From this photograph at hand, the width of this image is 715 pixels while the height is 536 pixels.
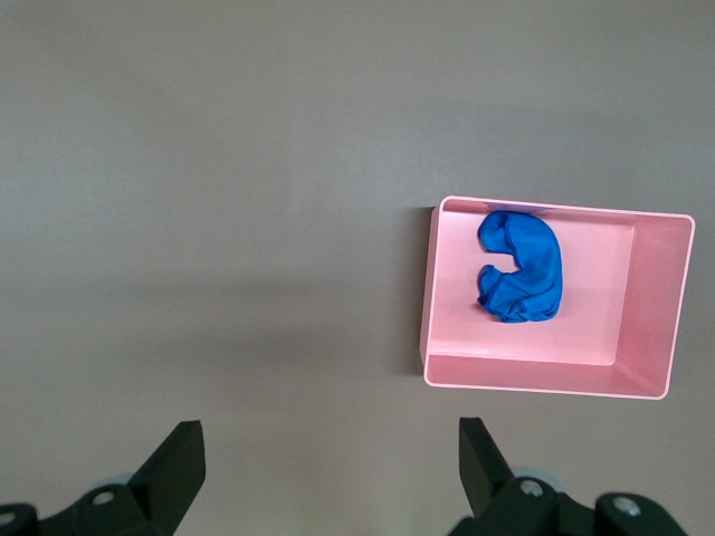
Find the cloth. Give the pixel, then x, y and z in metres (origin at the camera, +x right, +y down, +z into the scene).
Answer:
(522, 264), at (0.230, -0.008, 0.613)

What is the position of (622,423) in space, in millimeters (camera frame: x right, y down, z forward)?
(411, 241, 670)

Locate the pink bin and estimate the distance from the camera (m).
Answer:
(535, 373), 0.612 m

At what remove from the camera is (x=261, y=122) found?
604 mm

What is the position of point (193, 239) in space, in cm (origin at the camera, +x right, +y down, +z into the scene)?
(-24.1, -4.4, 62.4)

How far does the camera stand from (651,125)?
0.613m

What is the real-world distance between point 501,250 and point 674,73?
34.7 centimetres

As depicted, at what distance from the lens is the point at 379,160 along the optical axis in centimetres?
61.4

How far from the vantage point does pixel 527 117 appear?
61.0cm

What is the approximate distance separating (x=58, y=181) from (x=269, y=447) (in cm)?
49.8

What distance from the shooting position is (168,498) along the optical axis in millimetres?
122

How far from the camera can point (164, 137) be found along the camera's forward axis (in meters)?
0.605

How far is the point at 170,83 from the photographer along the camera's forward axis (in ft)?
1.955

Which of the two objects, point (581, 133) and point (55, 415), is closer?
point (581, 133)

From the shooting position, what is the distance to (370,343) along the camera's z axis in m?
0.648

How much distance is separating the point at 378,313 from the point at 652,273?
38.8cm

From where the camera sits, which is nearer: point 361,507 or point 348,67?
point 348,67

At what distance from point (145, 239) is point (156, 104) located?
191 millimetres
